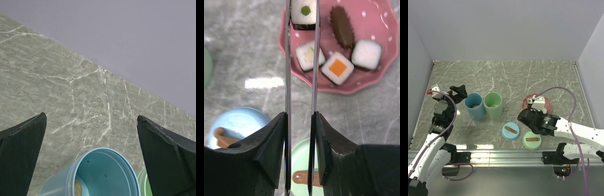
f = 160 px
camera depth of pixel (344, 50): 268 millimetres
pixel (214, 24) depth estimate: 294 millimetres
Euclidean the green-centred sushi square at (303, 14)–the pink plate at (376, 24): 184 millimetres
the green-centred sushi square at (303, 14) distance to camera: 142 millimetres
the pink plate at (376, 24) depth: 268 millimetres
